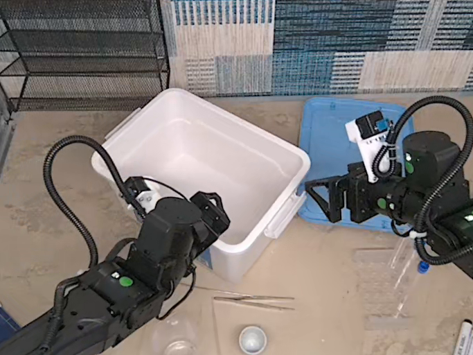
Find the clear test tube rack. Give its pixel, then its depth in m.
(388, 299), 0.909 m
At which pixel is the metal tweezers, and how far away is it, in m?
(258, 300), 0.918 m
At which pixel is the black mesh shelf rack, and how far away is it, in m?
(39, 19), 1.106 m
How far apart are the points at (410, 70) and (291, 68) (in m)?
0.28
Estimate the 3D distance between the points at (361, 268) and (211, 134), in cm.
37.1
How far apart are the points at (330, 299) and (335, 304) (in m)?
0.01
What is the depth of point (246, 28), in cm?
114.2
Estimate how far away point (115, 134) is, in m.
0.95
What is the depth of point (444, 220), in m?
0.61
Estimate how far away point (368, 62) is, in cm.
122.6
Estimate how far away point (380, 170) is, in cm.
72.0
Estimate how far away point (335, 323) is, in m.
0.88
